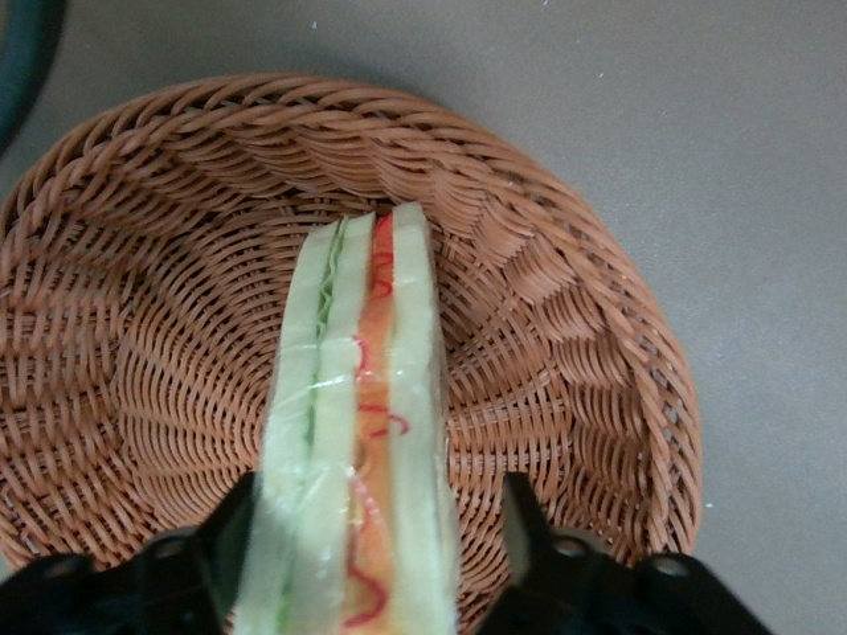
- The sandwich at 357,437 is the target. How far do I shift sideways and vertically to align?
- 7 mm left / 26 mm up
